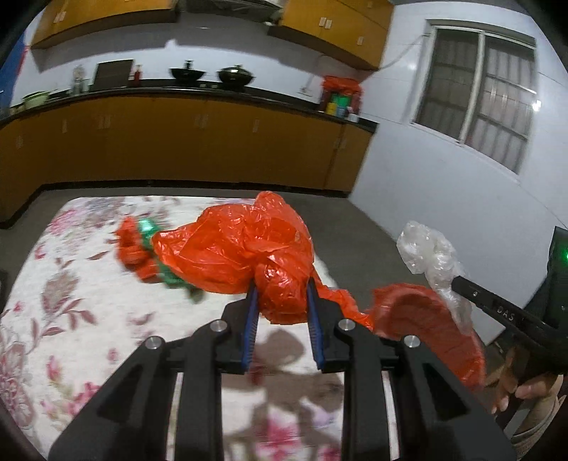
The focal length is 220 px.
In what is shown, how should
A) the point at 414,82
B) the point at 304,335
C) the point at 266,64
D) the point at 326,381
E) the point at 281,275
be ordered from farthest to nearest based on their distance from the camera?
the point at 266,64
the point at 414,82
the point at 304,335
the point at 326,381
the point at 281,275

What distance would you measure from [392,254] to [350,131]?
113.0 centimetres

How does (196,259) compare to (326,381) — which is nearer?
(196,259)

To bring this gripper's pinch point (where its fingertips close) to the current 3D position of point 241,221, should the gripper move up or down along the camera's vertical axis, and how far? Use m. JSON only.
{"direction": "up", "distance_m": 0.041}

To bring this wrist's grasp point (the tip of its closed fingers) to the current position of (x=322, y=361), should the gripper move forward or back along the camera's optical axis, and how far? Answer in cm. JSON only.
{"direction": "back", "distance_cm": 6.7}

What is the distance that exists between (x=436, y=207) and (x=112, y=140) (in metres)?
2.42

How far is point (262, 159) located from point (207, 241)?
1.65 m

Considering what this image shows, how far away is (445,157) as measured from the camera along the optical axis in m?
1.20

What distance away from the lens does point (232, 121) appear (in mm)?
1405

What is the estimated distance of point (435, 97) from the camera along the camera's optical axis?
1.33 meters

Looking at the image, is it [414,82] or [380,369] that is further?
[414,82]

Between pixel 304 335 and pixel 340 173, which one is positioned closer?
pixel 304 335

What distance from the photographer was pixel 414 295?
374 millimetres

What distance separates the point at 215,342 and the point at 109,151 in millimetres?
1766

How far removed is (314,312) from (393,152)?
1978 mm

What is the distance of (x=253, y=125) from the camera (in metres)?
1.48

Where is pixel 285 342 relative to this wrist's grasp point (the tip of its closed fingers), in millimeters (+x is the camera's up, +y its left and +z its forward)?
(-99, -4, 108)

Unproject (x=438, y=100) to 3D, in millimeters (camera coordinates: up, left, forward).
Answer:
(1173, -1394, 1303)

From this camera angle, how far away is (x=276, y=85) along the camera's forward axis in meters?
1.80

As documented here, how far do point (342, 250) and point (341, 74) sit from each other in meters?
1.95

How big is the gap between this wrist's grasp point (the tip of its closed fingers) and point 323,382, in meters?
0.16

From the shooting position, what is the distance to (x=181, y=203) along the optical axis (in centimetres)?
42.6

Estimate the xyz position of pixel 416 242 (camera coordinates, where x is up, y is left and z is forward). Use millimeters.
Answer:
(-11, -145, 205)

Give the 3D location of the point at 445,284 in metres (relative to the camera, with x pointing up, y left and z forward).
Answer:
(-0.058, -0.177, 0.183)

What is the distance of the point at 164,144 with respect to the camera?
1315 mm

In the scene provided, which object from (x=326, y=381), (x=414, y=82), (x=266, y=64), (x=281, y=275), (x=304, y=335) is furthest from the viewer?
(x=266, y=64)

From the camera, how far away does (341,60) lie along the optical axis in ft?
5.73
